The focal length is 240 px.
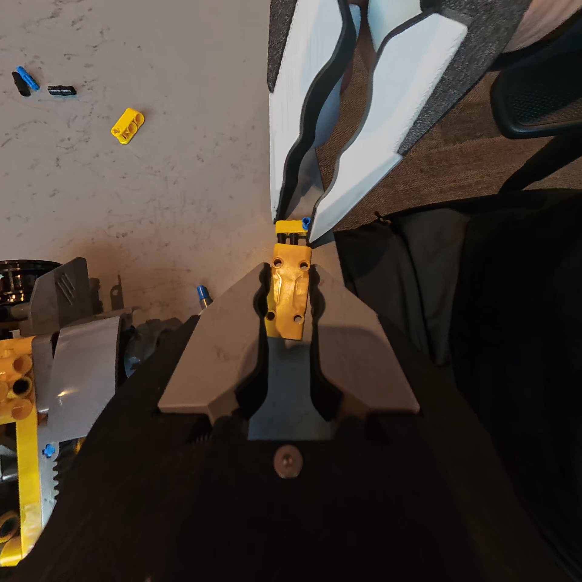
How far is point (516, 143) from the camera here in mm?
894

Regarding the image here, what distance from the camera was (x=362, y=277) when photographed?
27.4 centimetres

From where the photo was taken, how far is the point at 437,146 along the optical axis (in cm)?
89.6

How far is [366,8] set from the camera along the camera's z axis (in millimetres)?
112

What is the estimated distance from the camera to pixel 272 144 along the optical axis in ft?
0.433

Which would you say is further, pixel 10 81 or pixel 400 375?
pixel 10 81

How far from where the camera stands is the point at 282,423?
144 millimetres

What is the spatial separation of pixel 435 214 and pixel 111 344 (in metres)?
0.325

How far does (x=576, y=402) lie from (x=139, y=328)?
0.251 metres

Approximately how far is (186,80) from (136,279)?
0.145 metres

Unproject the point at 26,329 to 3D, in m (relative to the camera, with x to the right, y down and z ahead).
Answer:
(-0.113, 0.017, 0.105)

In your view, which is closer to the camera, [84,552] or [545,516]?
[84,552]

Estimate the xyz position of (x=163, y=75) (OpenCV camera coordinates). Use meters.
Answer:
(-0.091, -0.154, 0.174)

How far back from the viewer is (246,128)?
16.8 cm

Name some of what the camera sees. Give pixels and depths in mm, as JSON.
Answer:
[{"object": "chair", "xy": [535, 104], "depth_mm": 215}, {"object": "loose yellow connector", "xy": [127, 126], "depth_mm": 162}]

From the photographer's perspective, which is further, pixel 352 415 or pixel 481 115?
pixel 481 115

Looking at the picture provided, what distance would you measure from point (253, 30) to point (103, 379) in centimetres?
24.2

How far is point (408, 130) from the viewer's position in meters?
0.101
